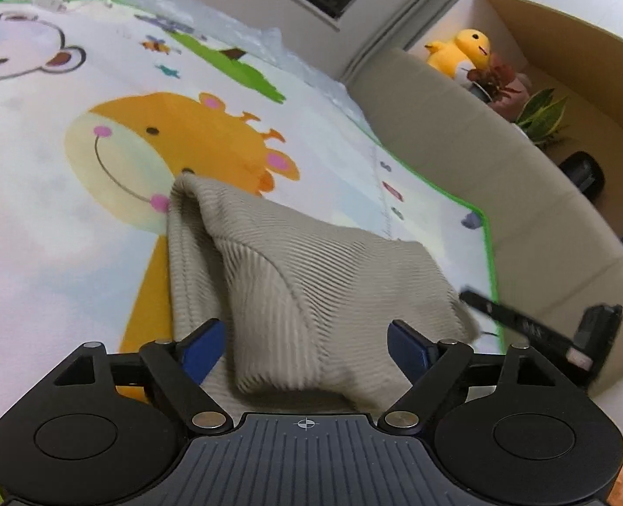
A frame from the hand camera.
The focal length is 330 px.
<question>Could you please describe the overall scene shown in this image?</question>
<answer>A black gripper with blue pads is visible in the foreground, facing a ribbed beige garment that lies on a mat printed with cartoon animals, including a giraffe. A beige upholstered piece of furniture stands beside the mat. Beyond it, a yellow toy and a green plant can be seen in the upper right.</answer>
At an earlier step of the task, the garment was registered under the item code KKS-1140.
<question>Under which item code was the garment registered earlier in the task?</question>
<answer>The garment was registered under the item code KKS-1140.</answer>
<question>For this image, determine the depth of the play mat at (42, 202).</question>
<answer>15.3 cm</answer>
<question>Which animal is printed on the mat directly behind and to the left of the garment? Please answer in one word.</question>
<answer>Giraffe</answer>
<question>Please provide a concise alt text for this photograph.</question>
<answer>A robotic gripper is positioned before a ribbed beige garment lying on a colourful mat decorated with cartoon animals.</answer>
